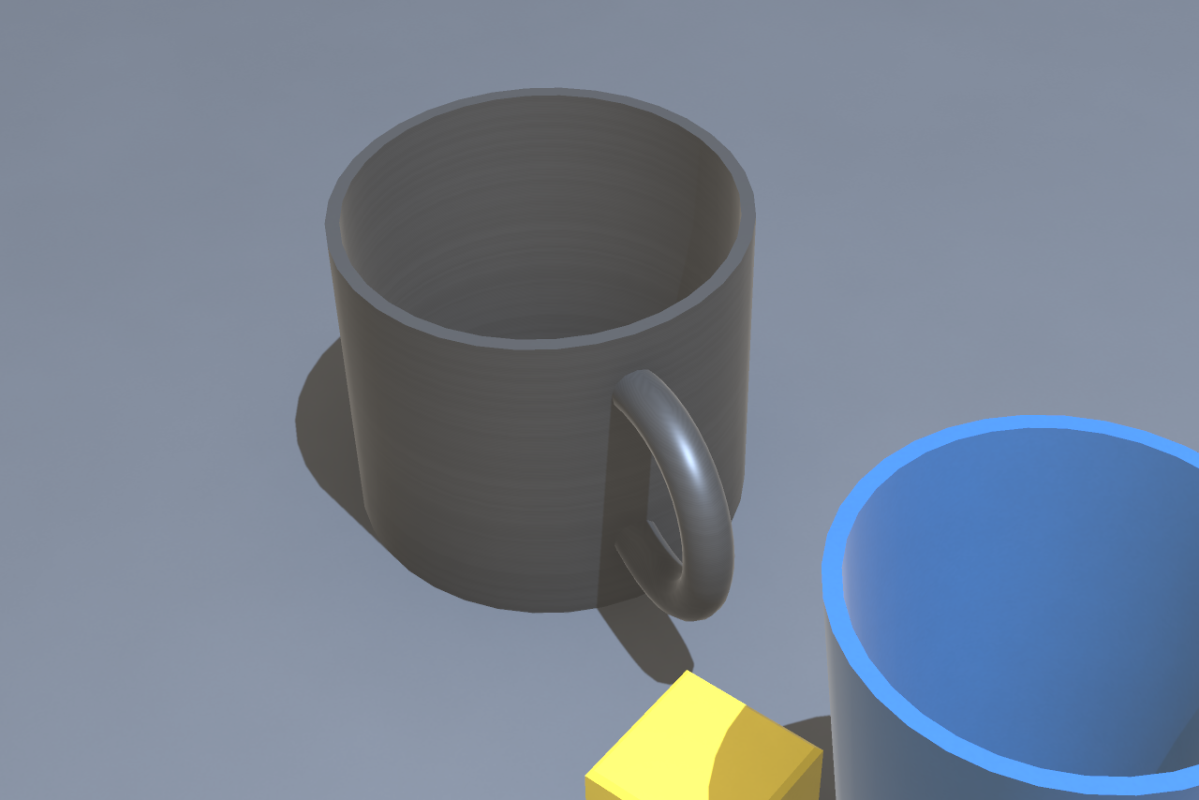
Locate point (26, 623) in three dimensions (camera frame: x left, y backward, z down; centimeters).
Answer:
(12.4, -42.6, 4.8)

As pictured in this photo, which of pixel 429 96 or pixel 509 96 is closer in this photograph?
pixel 509 96

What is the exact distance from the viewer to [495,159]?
44.7 cm

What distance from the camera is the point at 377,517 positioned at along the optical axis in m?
0.44

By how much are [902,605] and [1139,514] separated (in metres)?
0.04

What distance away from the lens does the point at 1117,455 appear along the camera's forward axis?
0.31 m

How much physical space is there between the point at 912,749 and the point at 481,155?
0.21 m

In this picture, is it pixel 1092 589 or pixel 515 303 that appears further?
pixel 515 303

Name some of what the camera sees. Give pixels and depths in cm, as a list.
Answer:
- mug (559,421): 38.7 cm

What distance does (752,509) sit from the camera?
447mm

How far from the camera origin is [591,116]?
43.9cm

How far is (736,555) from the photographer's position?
1.433 ft

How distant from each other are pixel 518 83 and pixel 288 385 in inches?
5.54

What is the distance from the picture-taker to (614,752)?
35.9cm

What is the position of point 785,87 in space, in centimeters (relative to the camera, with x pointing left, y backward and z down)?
(-5.4, -57.2, -9.1)

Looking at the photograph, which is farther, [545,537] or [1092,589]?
[545,537]

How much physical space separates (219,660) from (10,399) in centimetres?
10.4

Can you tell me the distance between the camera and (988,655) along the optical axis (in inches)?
13.34
